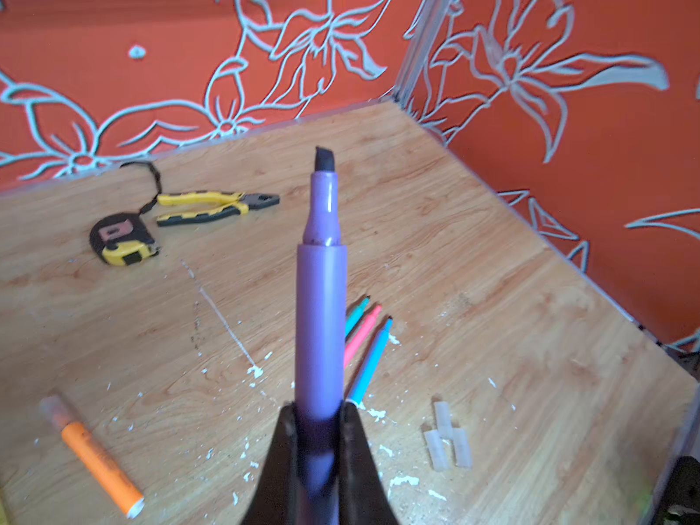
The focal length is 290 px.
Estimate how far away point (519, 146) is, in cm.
59.3
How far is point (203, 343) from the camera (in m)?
0.342
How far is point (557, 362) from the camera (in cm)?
41.1
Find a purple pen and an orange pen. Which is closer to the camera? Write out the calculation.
Purple pen: at (322, 254), depth ≈ 8.2 cm
Orange pen: at (103, 467), depth ≈ 26.2 cm
Compare the depths: 8.2 < 26.2
Closer: purple pen
